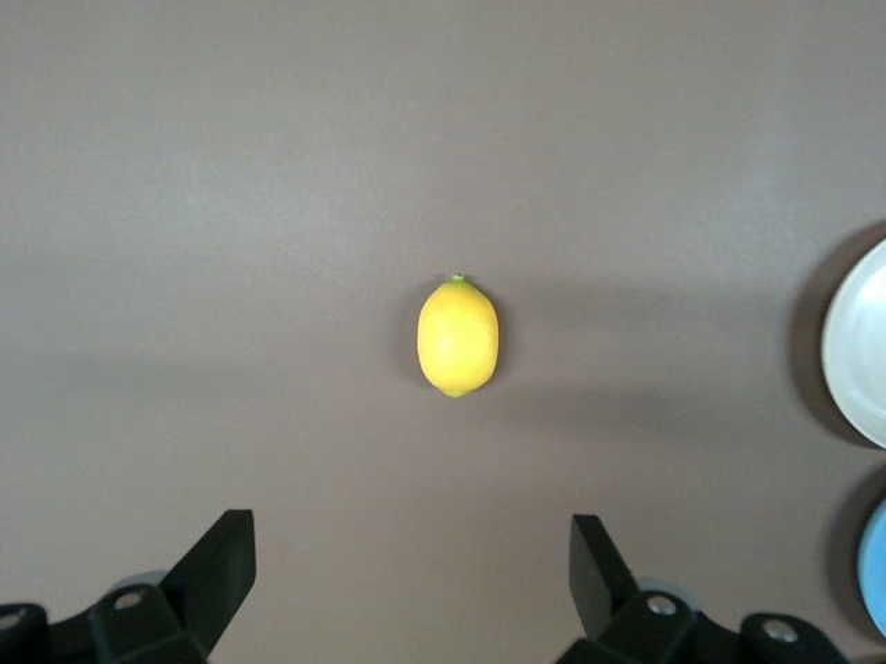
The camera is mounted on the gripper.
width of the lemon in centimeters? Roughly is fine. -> Something like 6cm.
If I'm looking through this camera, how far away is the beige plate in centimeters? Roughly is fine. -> Somewhere near 43cm.
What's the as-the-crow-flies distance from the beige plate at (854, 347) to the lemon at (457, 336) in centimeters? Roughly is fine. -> Straight line: 33cm.
